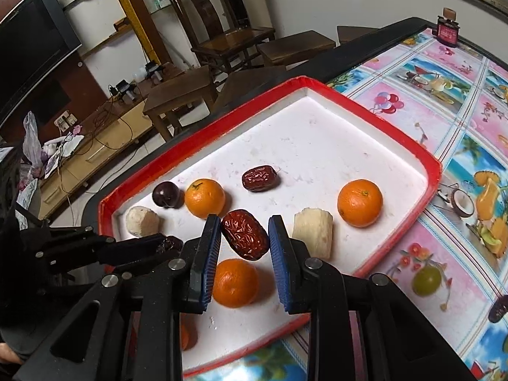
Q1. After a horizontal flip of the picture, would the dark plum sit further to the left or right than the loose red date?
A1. right

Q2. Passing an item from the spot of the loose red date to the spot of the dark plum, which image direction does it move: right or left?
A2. left

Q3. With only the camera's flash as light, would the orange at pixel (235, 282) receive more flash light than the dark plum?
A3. yes

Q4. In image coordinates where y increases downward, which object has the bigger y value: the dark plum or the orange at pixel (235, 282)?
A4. the orange

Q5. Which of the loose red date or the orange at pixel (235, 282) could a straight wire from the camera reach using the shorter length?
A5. the orange

